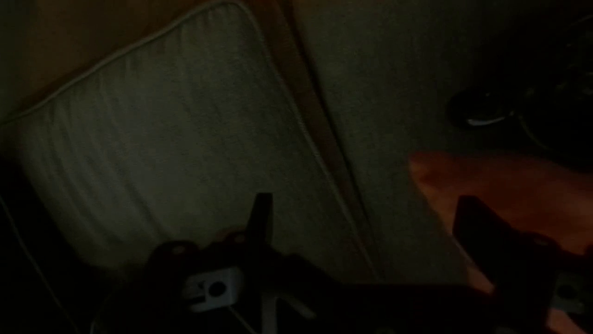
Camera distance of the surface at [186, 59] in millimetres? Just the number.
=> 336
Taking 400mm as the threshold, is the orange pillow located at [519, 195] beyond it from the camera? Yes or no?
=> No
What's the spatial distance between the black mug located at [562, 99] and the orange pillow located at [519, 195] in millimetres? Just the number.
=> 69
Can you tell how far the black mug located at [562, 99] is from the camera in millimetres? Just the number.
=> 209
